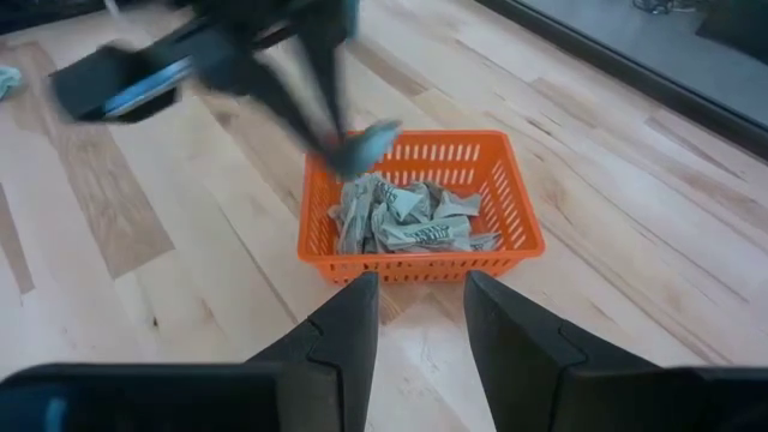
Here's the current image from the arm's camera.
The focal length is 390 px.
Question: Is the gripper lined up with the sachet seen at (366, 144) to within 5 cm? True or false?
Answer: True

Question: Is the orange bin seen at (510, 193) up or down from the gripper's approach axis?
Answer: Down

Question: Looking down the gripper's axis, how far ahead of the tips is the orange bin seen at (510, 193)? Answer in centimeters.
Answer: 17.7 cm

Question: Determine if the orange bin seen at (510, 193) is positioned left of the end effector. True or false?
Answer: False

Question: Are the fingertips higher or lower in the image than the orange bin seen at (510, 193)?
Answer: Lower

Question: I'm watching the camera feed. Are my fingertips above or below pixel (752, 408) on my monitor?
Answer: Above

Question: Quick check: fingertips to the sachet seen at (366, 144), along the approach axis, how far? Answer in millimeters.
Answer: 99 mm

